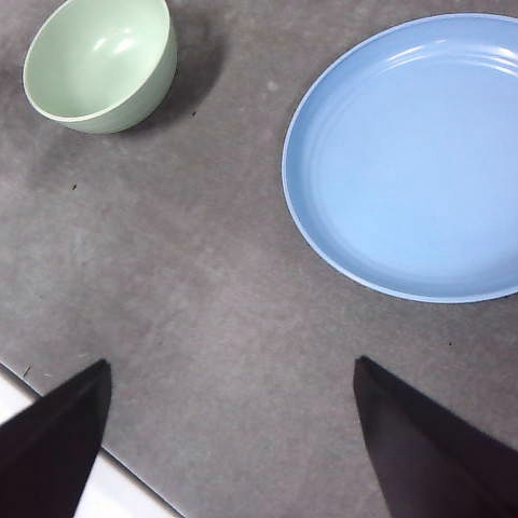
1. quick one: wrist camera frame, up or down for the fingers to point at the green bowl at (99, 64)
Go up.
2. You're looking through the wrist camera. How would you move to aim straight at the blue plate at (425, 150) (cm)?
Shift 12.9 cm right and 2.1 cm up.
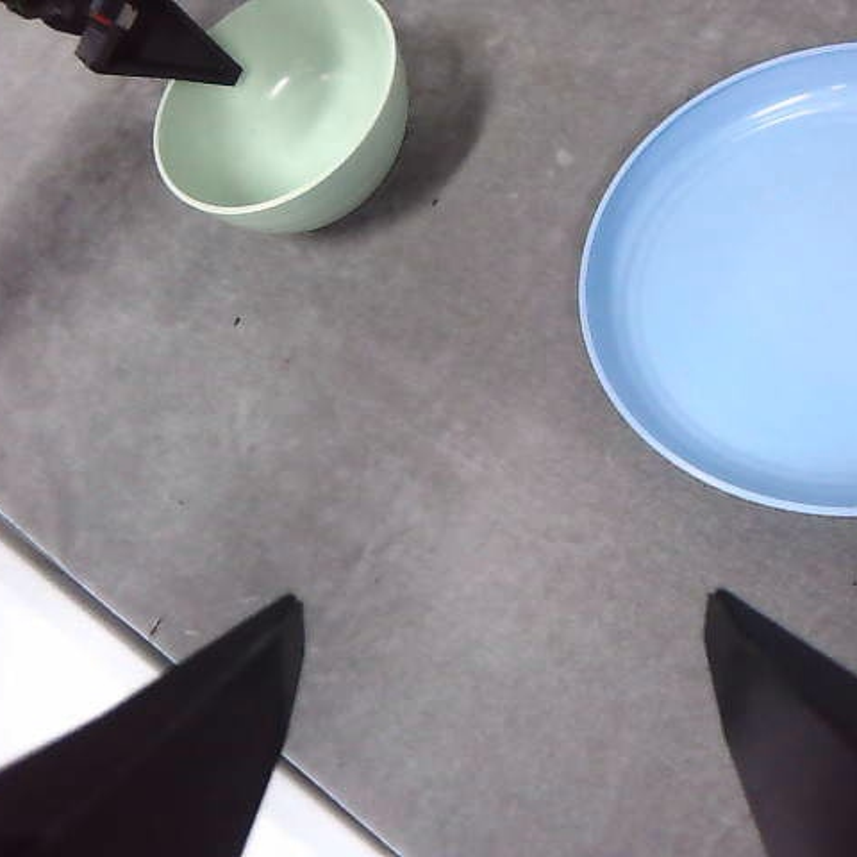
3. quick one: wrist camera frame, up or down for the fingers to point at the green bowl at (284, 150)
Go up.
4. You're looking through the wrist camera. How would you move to aim straight at the blue plate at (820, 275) (cm)?
Shift 12.9 cm right and 1.0 cm up.
